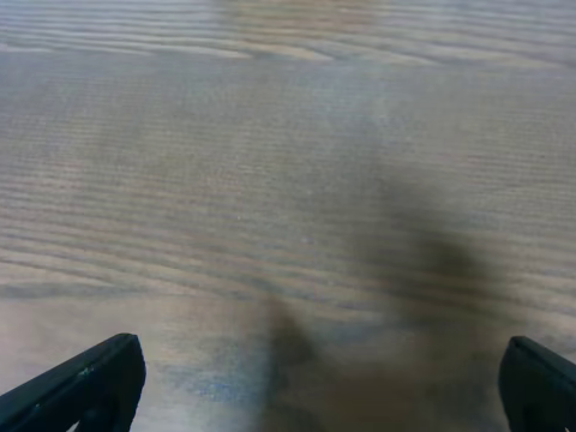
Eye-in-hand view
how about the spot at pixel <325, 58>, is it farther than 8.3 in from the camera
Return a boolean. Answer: True
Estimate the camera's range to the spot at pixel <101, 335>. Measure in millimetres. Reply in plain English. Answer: The estimated depth of the spot at pixel <101, 335> from the camera is 191 mm.
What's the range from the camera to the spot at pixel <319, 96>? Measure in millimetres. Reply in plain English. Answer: Measured from the camera, the spot at pixel <319, 96> is 257 mm away.
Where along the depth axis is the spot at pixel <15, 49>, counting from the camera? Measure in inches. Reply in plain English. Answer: Seen from the camera, the spot at pixel <15, 49> lies at a depth of 12.6 in.
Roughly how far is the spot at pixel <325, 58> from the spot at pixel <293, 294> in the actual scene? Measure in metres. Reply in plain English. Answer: A string stretched from the spot at pixel <325, 58> to the spot at pixel <293, 294> would measure 0.176 m.
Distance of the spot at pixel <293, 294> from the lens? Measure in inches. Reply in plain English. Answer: The spot at pixel <293, 294> has a depth from the camera of 7.5 in.
